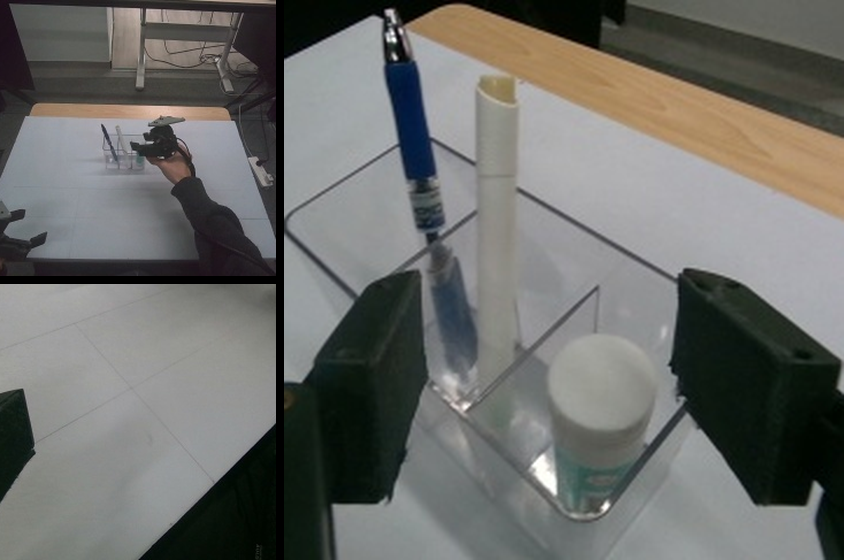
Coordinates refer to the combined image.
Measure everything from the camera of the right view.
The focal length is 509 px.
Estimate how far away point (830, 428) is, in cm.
6.9
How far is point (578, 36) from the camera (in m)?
1.327
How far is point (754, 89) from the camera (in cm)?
145.9
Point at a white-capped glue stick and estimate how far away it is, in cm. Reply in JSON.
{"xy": [597, 409], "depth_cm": 11.4}
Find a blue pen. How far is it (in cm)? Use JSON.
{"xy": [413, 152], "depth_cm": 17.7}
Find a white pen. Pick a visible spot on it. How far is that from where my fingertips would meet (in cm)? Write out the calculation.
Where the fingertips would meet: pixel (544, 308), depth ~ 11.2 cm
White pen: pixel (495, 211), depth ~ 15.6 cm
Ahead = object depth - fingertip depth = 15.6 - 11.2 = 4.4 cm
Right of the fingertips ~ -1.2 cm
Down from the fingertips ~ -2.7 cm
Distance = sqrt(ahead**2 + right**2 + down**2) = sqrt(4.4**2 + (-1.2)**2 + (-2.7)**2) = 5.3 cm
